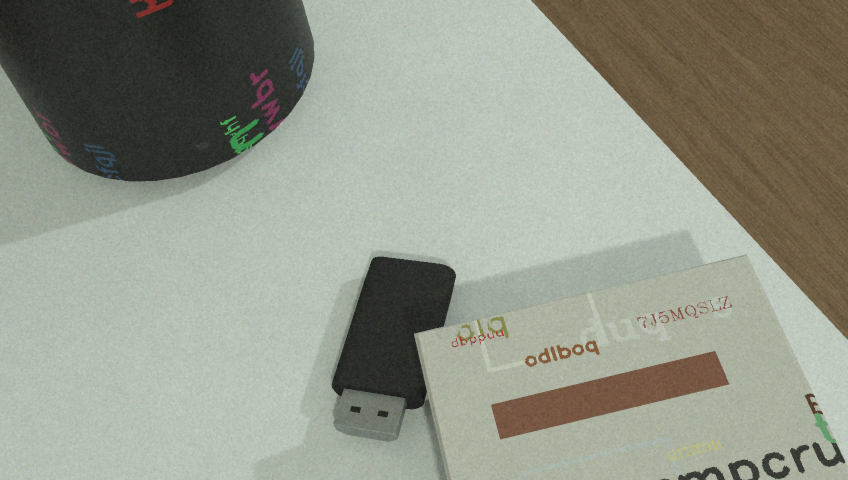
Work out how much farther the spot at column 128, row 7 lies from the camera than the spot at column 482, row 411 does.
31 mm
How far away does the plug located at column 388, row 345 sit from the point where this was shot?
234 mm
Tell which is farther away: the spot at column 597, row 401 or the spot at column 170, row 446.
the spot at column 170, row 446
